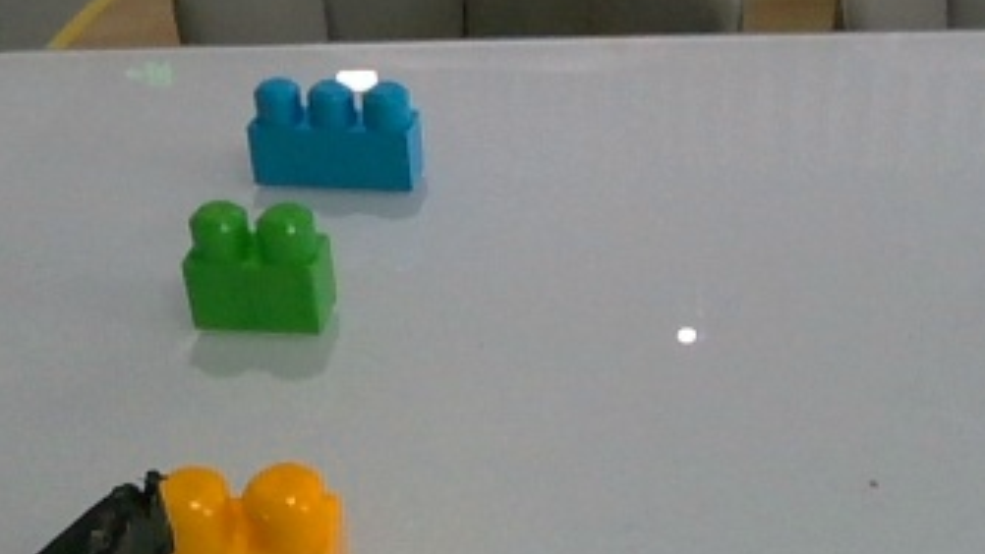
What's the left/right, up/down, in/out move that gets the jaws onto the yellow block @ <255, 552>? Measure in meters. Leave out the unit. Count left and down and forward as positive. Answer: +0.091, +0.218, +0.201
